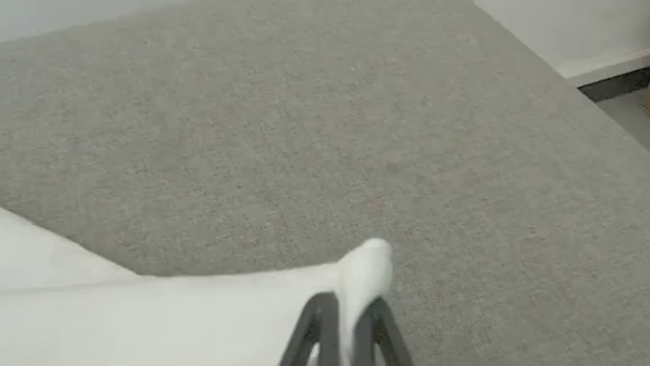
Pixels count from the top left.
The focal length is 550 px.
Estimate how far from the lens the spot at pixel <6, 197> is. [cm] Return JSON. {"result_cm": 26.3}
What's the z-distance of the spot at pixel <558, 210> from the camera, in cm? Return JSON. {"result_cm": 25.2}
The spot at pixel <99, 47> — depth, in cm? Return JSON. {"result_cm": 37.6}
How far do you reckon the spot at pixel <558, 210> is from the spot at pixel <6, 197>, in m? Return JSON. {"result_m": 0.257}
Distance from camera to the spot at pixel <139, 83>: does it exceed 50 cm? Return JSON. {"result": false}
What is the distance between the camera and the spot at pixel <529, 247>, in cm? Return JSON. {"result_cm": 23.6}
